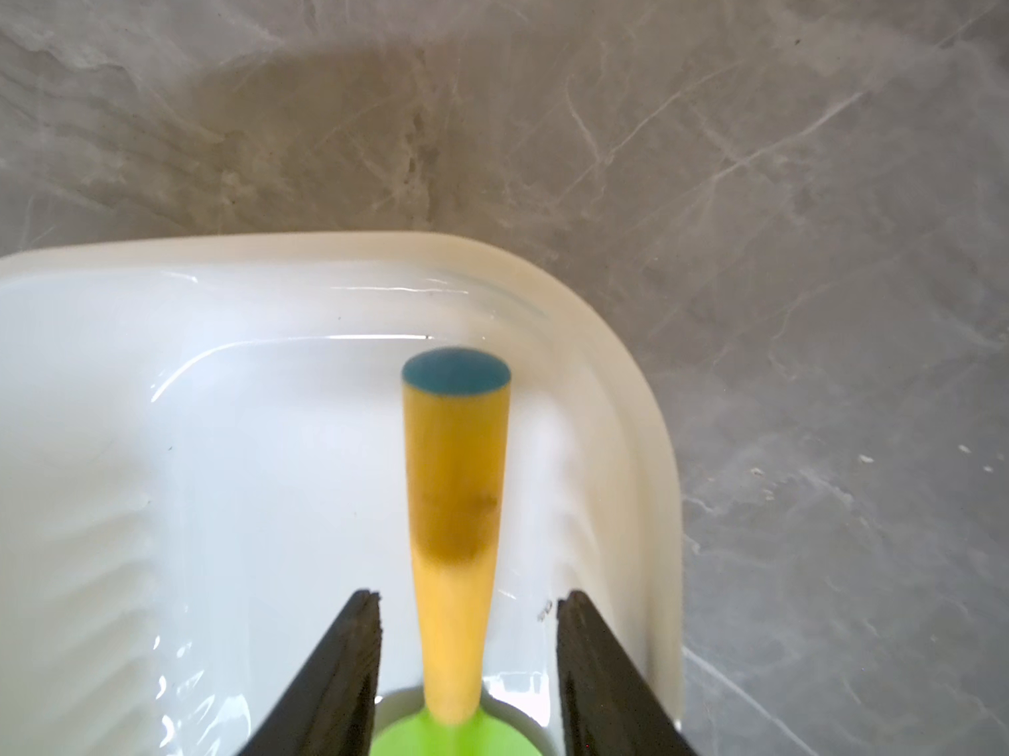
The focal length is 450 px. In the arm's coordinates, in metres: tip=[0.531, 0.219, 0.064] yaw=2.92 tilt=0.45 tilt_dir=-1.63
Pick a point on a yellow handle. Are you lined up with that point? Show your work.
Yellow handle: pixel (456, 477)
Where the gripper would land: (468, 568)
Error right in the image ≈ -0.003 m
Error up in the image ≈ 0.025 m
Image right, in the arm's axes = (cos(yaw), sin(yaw)) = (cos(2.92), sin(2.92)) = (-0.976, 0.220)
Image up, in the arm's axes = (-sin(yaw), cos(yaw)) = (-0.220, -0.976)
Move = error right × image right + error up × image up = -0.003 × (-0.976, 0.220) + 0.025 × (-0.220, -0.976) = (-0.003, -0.025) m
Goal = tip + move = (0.531, 0.219) + (-0.003, -0.025) = (0.528, 0.194) m
Length of the move = √((-0.003)² + (-0.025)²) = 0.025 m
Lined up (within 0.02 m)? 0.025 ≥ 0.02, so no
